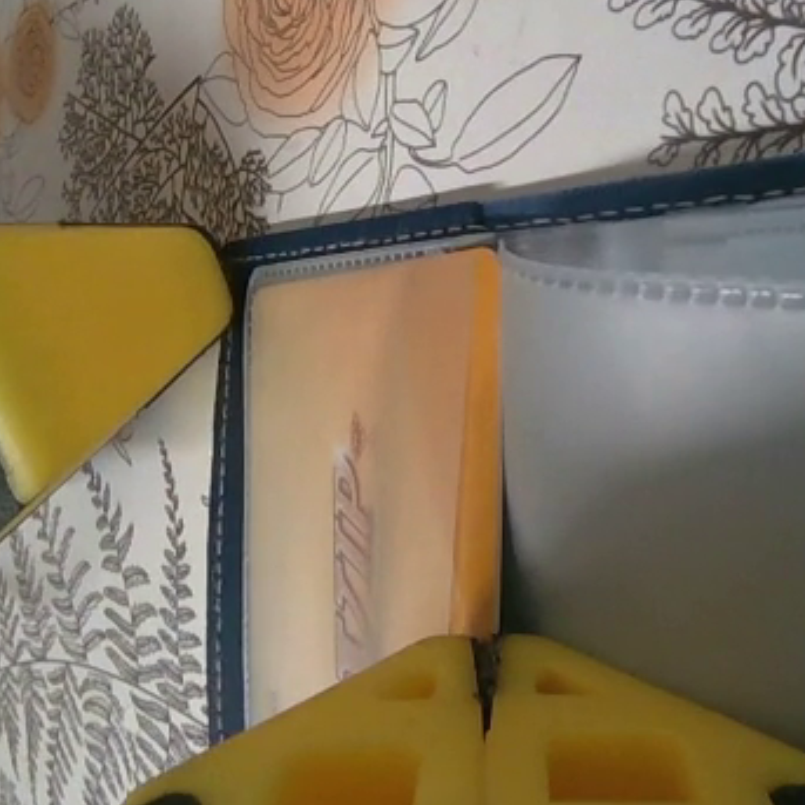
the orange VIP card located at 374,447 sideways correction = 1.3cm left
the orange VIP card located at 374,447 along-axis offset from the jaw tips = 3.0cm
